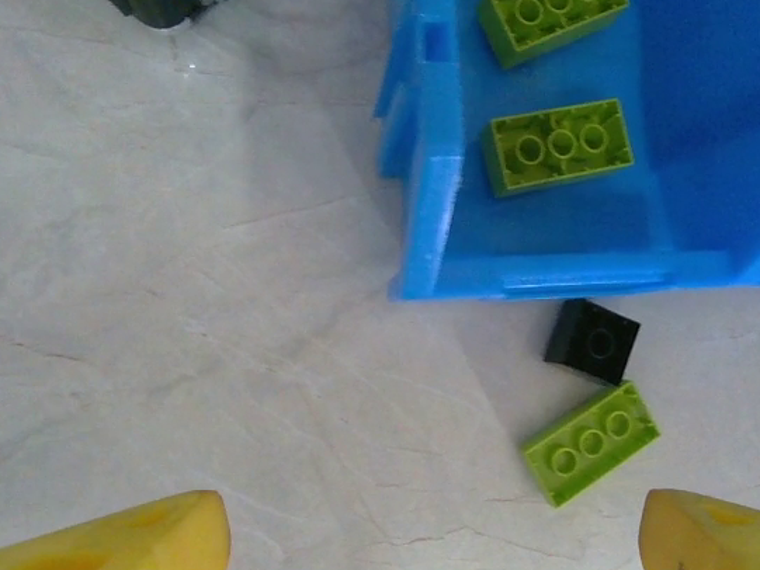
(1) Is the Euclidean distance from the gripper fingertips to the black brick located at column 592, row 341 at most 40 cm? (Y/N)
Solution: Y
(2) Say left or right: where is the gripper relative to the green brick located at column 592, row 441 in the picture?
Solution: left
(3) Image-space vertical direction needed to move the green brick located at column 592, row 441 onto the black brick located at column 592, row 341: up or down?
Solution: up
